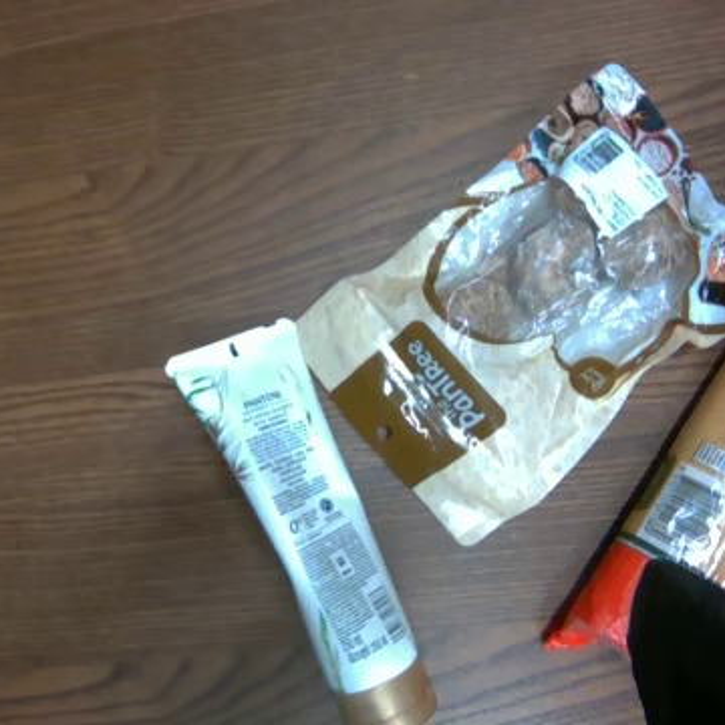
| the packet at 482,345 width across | 14 centimeters |
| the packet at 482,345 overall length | 22 centimeters |
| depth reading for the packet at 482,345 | 33 centimeters |
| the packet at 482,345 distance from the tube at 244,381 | 12 centimeters |
